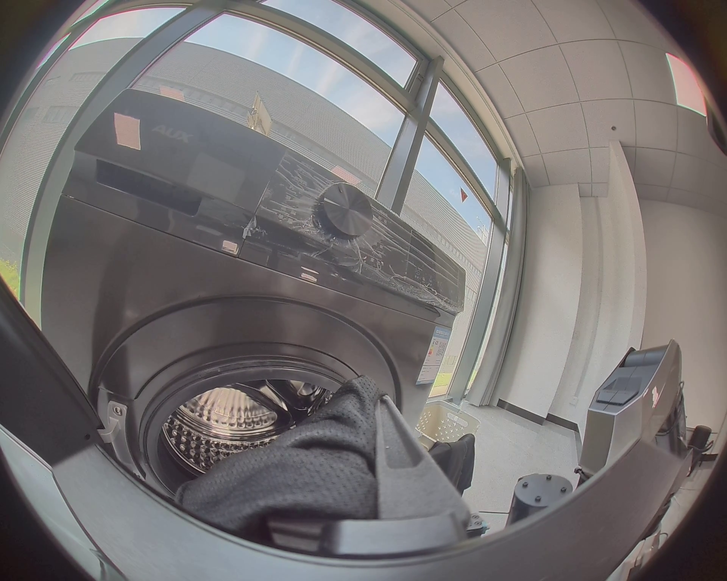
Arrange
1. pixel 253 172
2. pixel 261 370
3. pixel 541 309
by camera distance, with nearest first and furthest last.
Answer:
pixel 253 172, pixel 261 370, pixel 541 309

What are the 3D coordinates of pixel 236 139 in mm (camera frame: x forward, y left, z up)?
(132, 116, 138)

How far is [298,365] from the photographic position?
20.1 cm

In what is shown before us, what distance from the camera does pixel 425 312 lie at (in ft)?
0.983

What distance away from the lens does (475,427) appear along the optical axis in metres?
0.681

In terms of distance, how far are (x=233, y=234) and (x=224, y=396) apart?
0.476 metres

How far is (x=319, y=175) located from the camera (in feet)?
0.605

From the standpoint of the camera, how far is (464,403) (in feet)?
5.559

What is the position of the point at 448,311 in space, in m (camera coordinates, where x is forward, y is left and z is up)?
(0.337, -0.154, -0.039)

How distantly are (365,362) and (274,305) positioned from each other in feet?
0.470

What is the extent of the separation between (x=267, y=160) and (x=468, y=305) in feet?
6.465

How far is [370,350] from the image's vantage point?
254 millimetres

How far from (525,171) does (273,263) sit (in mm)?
3067

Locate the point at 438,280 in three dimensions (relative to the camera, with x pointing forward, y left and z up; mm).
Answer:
(305, -122, 14)

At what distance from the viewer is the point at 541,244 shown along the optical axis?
1744 millimetres

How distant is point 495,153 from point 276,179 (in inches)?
107.98

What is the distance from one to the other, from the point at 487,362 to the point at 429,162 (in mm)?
1905

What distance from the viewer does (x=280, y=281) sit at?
6.86 inches

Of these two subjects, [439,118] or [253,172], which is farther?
[439,118]

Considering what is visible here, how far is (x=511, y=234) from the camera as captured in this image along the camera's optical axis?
6.152 ft

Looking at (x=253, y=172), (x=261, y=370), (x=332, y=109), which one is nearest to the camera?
(x=253, y=172)

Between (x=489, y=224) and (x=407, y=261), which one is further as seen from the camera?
(x=489, y=224)
